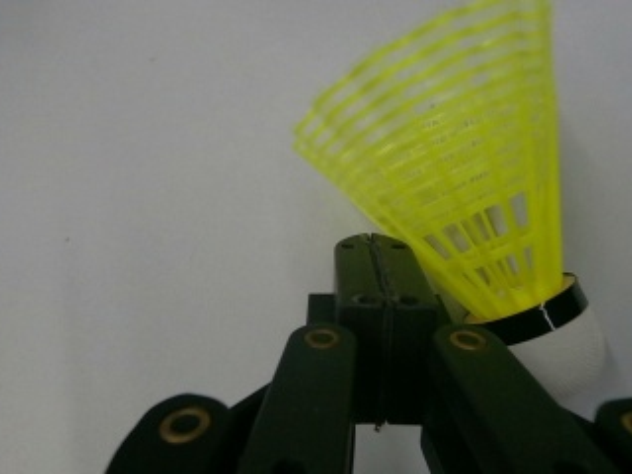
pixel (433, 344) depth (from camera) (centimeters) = 6.8
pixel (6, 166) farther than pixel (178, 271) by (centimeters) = 2.4
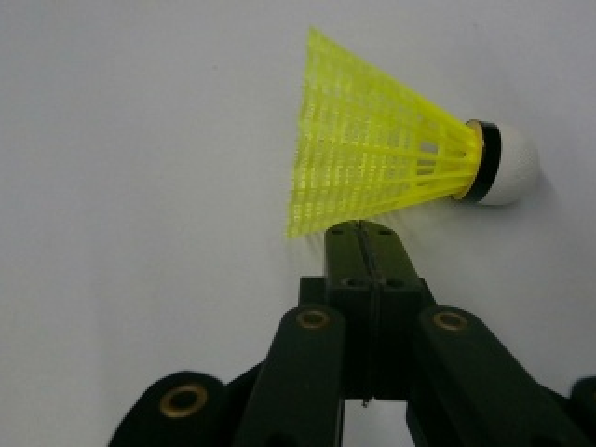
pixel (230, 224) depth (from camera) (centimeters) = 15.7
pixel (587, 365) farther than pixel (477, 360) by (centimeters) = 5.5
